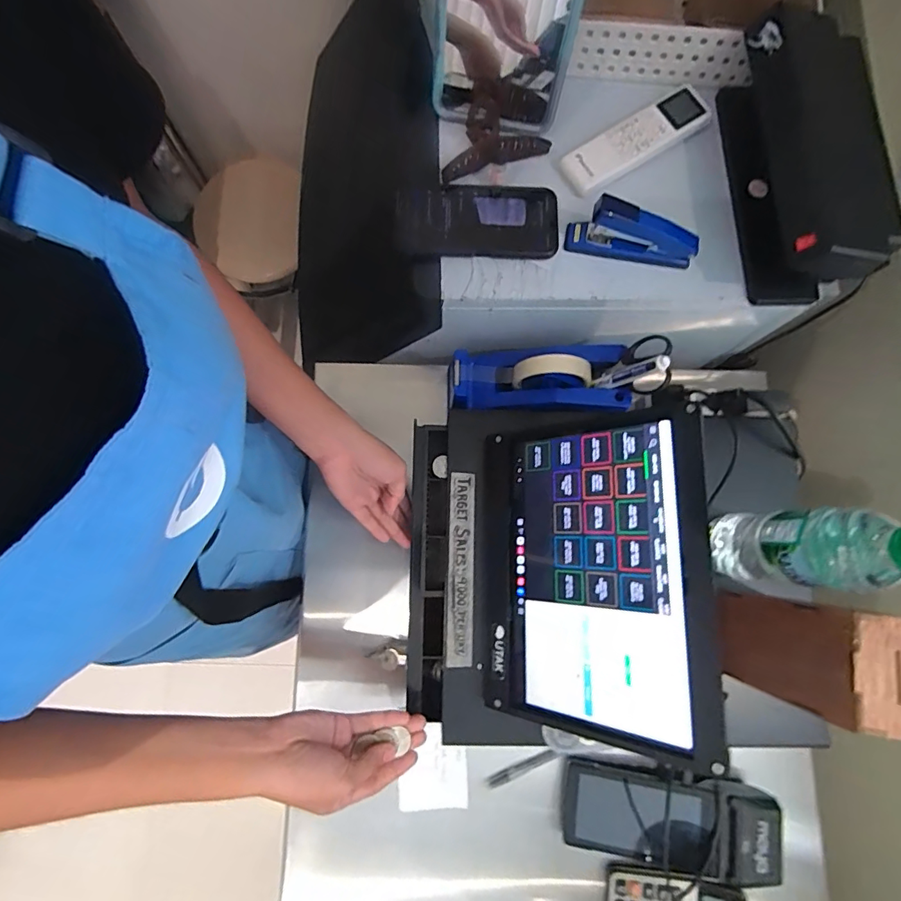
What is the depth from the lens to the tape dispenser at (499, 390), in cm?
53.7
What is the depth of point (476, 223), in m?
0.509
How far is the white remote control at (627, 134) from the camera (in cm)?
53.0
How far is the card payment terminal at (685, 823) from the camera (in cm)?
50.8
